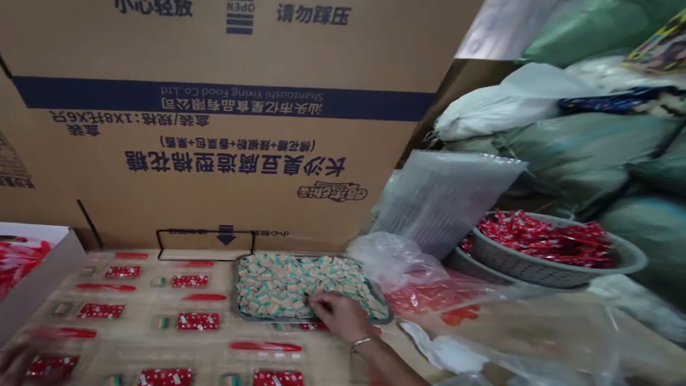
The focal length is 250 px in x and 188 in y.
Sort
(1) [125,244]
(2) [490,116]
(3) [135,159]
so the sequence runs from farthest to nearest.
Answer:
(2) [490,116] → (1) [125,244] → (3) [135,159]

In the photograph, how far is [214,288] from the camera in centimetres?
47.1

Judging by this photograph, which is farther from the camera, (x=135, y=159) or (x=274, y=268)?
(x=274, y=268)

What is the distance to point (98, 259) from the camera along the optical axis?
0.428 metres

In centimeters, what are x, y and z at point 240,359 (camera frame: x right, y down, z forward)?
(-15.7, 36.5, 36.2)

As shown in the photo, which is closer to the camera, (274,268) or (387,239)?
(274,268)

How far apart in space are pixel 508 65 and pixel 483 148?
41.9 cm

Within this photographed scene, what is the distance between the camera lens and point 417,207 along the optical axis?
59.6cm

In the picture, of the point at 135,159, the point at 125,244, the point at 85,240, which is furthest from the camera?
the point at 125,244

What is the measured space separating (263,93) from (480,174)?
42.3 centimetres

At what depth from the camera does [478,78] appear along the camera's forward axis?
1.408 meters

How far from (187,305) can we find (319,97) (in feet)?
1.814

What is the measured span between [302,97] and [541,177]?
3.215 ft

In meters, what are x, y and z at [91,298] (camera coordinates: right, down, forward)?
(-0.481, 0.280, 0.343)

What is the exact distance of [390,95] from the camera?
0.470 m

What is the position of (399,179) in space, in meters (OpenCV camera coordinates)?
(0.106, -0.036, 0.617)

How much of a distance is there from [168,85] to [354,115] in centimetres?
29.8

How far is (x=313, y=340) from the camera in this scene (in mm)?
434

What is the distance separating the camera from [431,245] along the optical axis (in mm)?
656

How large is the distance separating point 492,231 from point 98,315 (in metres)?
0.862

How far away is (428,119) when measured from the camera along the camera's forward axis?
58.46 inches

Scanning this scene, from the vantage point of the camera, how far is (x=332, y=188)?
0.548 metres
